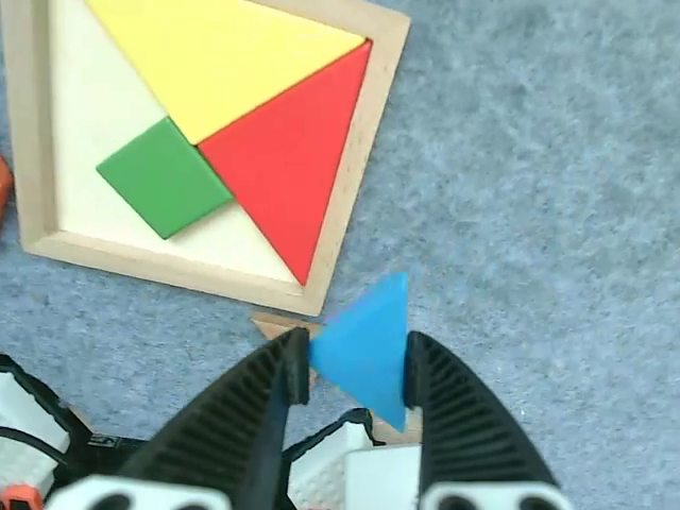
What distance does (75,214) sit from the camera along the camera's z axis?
185 millimetres

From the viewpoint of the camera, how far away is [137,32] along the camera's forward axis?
0.477 ft

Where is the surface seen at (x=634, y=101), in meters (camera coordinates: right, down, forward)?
(0.097, -0.053, 0.164)

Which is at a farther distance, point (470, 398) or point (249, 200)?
point (249, 200)

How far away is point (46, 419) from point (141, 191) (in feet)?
0.486

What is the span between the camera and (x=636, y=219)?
0.188 m

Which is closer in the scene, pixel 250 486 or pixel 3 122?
pixel 250 486

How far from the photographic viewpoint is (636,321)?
0.214 meters

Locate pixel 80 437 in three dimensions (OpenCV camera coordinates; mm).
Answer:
(-145, 97, 256)

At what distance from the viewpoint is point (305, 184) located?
6.71 inches

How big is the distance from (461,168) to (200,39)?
3.85 inches

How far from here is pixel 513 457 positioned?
83mm

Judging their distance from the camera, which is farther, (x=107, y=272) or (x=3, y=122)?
(x=107, y=272)

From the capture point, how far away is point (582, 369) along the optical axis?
0.228 meters

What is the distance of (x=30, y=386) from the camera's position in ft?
0.769

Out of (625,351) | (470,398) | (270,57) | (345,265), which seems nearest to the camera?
(470,398)

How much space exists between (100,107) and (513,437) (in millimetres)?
161

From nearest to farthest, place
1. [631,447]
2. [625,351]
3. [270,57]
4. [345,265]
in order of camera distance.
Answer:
[270,57]
[345,265]
[625,351]
[631,447]

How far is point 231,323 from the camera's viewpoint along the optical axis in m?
0.215

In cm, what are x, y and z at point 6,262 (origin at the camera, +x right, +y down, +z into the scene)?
(-14.3, 0.3, 19.9)

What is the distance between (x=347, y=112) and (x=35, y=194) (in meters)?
0.118

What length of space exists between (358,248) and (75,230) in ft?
0.364

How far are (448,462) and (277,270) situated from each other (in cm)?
12.8
